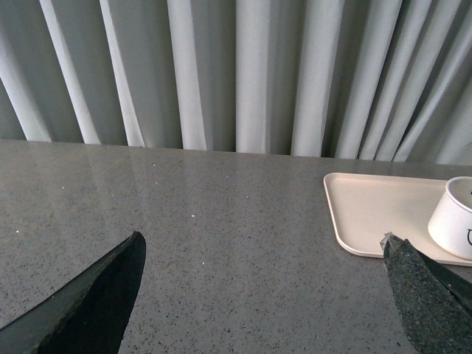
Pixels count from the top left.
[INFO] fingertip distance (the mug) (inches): 16.0
